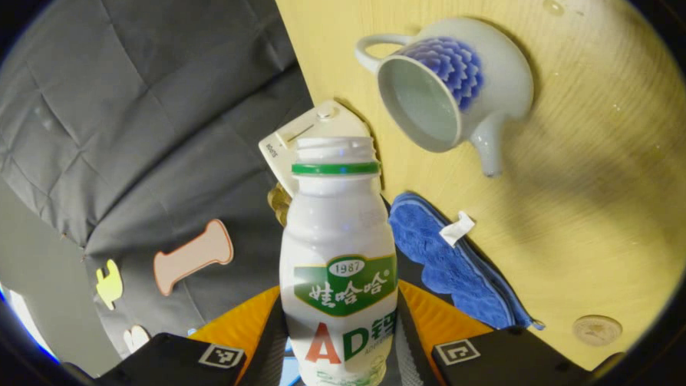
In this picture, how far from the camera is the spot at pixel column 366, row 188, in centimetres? ~10.6 centimetres
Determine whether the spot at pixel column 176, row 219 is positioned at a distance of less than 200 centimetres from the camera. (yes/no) yes
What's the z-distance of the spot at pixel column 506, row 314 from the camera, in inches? ~12.0 inches
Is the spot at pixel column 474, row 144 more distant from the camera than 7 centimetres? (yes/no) yes
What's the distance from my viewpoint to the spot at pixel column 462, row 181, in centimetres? ~26.7 centimetres
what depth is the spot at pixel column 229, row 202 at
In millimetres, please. ~650 millimetres
